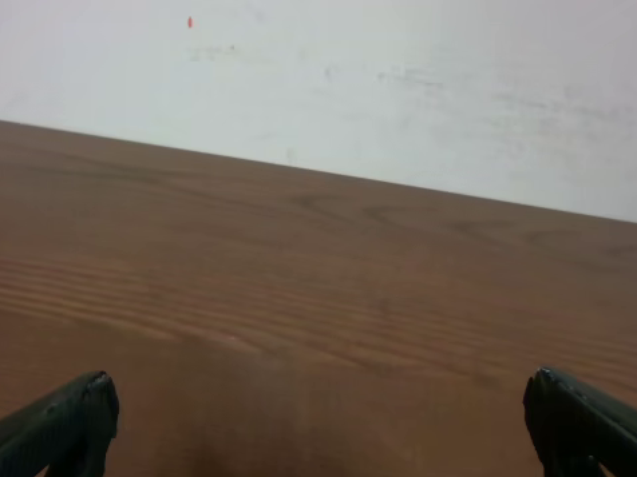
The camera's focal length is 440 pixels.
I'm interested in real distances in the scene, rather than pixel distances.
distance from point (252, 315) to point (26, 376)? approx. 156 millimetres
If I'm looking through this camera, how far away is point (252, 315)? approx. 353 millimetres
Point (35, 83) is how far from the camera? approx. 579 millimetres
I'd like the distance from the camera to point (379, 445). approx. 270 millimetres
